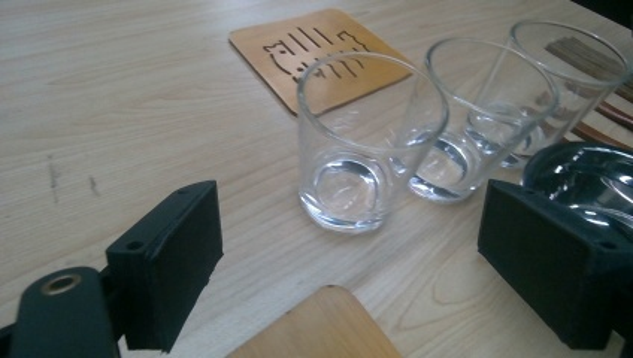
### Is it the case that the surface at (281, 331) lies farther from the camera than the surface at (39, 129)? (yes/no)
No

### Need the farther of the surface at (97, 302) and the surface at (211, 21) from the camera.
surface at (211, 21)

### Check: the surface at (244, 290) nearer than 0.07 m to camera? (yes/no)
No

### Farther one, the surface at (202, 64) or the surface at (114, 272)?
surface at (202, 64)

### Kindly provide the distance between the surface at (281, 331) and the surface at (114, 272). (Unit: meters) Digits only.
0.109

